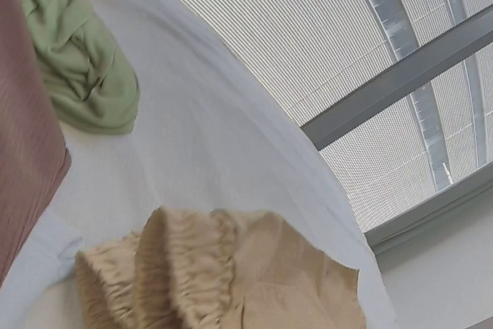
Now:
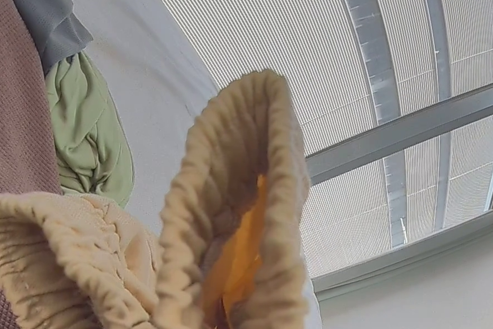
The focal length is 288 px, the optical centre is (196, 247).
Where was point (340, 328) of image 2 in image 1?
[401, 280]
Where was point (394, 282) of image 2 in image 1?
[448, 226]
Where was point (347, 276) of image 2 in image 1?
[397, 227]
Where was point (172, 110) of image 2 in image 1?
[179, 54]
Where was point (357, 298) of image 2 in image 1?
[412, 249]
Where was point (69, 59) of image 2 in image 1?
out of view
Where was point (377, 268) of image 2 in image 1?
[427, 214]
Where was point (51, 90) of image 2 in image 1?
out of view
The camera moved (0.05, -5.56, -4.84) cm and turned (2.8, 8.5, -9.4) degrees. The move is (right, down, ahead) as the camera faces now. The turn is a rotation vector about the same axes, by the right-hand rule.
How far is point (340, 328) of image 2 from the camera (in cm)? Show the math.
Match in image 1: (401, 280)
Lens distortion: too large to triangulate
Depth ≈ 197.3 cm
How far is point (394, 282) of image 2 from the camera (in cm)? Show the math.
Match in image 1: (448, 226)
Lens distortion: too large to triangulate
Depth ≈ 187.6 cm
